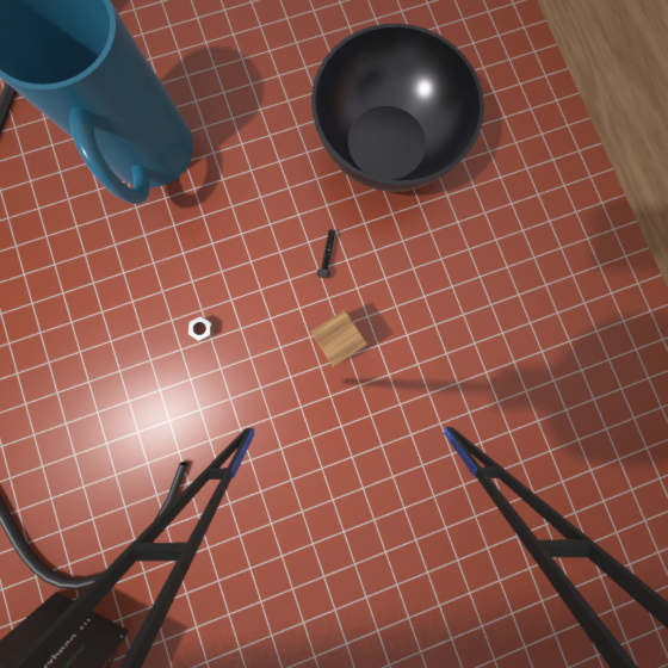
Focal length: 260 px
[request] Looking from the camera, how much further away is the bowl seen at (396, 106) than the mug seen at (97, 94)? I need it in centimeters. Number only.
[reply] 7.6
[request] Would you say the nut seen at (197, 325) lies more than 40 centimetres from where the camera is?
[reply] No.
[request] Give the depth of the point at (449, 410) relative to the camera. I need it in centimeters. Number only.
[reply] 20.7
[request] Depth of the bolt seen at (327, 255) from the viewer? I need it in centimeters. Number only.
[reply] 20.7
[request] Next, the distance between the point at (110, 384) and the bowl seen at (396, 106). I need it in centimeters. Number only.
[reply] 32.6
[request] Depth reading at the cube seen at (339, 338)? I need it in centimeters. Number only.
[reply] 18.0
